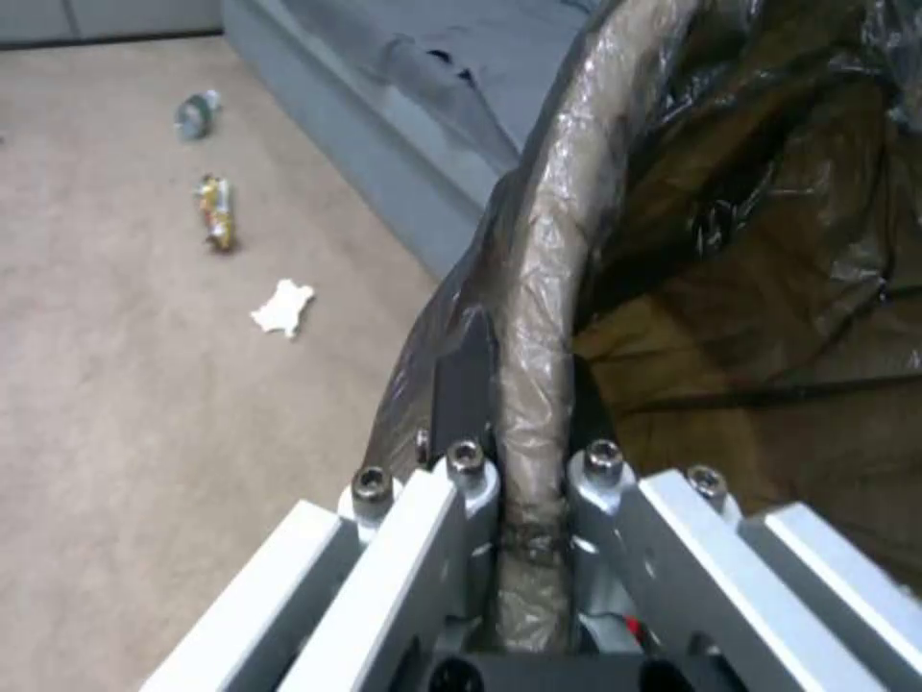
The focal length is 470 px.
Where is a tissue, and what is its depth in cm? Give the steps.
Pixel: (284, 307)
Endpoints: (269, 331), (294, 281)
Span in the image = sqrt((294 - 269)**2 + (331 - 281)**2) = 56 px
True span ~ 9.5 cm
Depth = focal length * true span / span in the image = 470 * 9.5 / 56 = 79.7 cm
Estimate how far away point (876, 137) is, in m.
0.172
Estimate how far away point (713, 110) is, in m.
0.172
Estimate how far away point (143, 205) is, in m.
0.926
